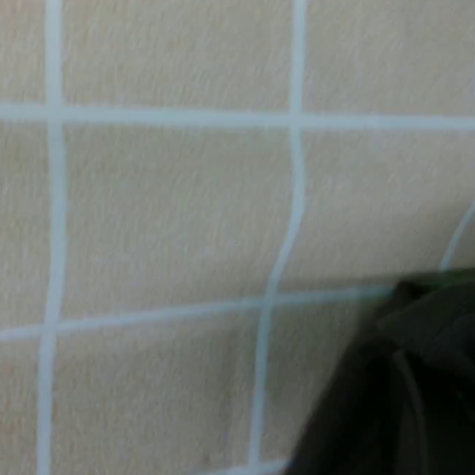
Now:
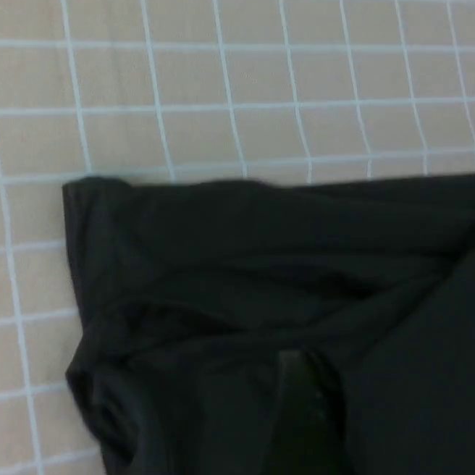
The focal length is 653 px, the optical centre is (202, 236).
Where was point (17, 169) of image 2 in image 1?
[108, 89]
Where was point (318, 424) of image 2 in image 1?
on the gripper
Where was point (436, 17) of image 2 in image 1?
out of view
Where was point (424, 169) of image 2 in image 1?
out of view
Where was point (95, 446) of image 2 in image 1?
out of view
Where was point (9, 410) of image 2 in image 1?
out of view
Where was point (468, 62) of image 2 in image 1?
out of view
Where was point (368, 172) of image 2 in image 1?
out of view
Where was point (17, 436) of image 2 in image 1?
out of view
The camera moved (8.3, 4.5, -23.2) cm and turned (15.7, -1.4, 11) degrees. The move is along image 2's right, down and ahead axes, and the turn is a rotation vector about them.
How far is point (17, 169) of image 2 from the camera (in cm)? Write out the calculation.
Match in image 1: (108, 89)
Lens distortion: small
Corrected for the turn = (108, 89) rotated by (-15.7, 1.4, -11) degrees = (117, 288)
Disparity in y = 288 - 169 = 119 px
Pixels from centre = 288 - 236 = 52 px
Depth = (focal length · move down - pixels from centre · move ahead) / disparity = (653 · 4.5 - 52 · (-23.2)) / 119 = (2938.5 - (-1206.4)) / 119 = 4144.9 / 119 = 34.8 cm
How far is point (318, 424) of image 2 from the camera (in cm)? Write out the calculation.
Match in image 1: it moves with the camera, so can't triangulate
Estimated depth ≈ 9.0 cm
